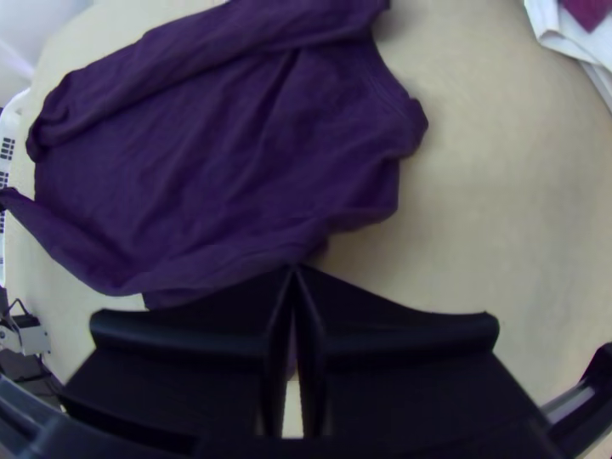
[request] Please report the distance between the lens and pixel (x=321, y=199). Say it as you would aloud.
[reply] Twenty centimetres
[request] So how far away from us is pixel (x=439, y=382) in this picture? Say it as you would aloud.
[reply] Four centimetres
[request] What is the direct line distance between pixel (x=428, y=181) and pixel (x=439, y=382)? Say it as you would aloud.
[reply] Seventeen centimetres
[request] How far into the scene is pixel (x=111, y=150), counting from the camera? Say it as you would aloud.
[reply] Twenty-six centimetres
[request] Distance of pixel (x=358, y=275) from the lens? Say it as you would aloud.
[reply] Twenty centimetres
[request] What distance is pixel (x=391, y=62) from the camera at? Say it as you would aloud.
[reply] Nineteen centimetres
